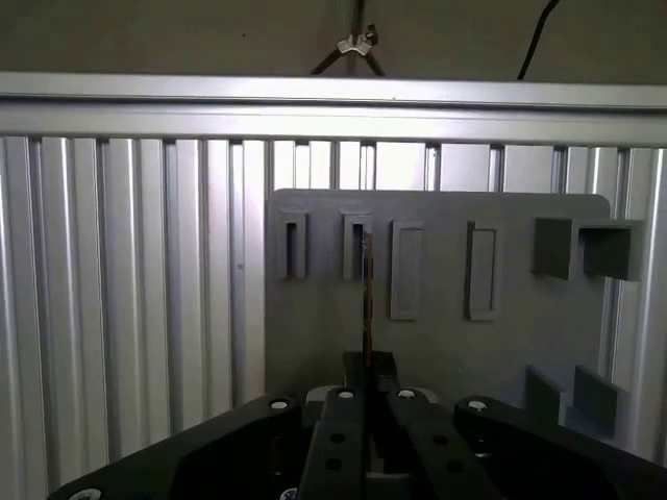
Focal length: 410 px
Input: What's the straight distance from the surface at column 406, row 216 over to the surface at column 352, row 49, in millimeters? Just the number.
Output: 549
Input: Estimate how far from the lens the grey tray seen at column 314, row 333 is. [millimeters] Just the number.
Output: 249
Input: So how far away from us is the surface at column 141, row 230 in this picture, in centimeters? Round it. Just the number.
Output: 25
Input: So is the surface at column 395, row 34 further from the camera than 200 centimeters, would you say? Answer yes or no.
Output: No
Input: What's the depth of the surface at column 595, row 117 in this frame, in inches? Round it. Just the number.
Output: 10
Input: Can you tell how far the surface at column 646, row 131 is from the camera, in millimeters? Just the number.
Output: 250
